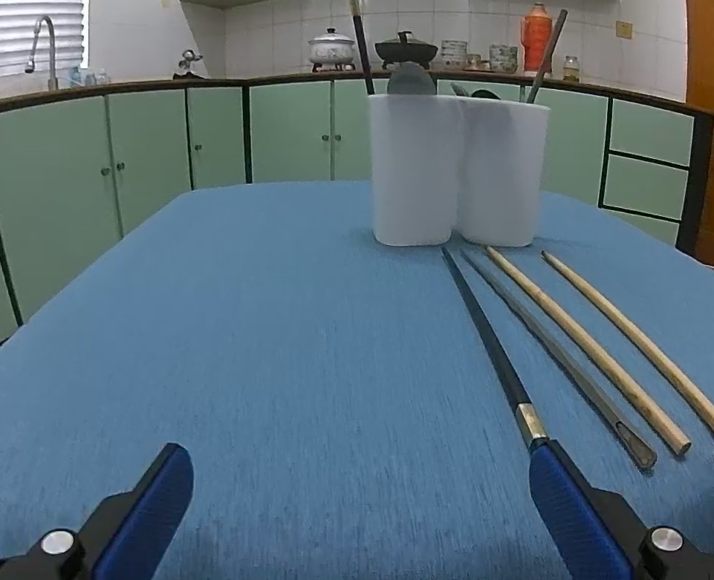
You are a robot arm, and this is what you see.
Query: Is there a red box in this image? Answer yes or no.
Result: No
Query: Is the point at column 322, row 189 at a shallower depth than the point at column 580, row 290? Answer yes or no.
Result: No
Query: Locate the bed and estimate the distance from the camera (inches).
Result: Can't see any bed
Query: From the camera's viewpoint, is the black chopstick at column 488, row 334 closer in than the point at column 100, row 295? Answer yes or no.
Result: Yes
Query: In this picture, how far from the camera is the blue tablecloth at column 250, row 371? Measure in inches.
Result: 8.0 in
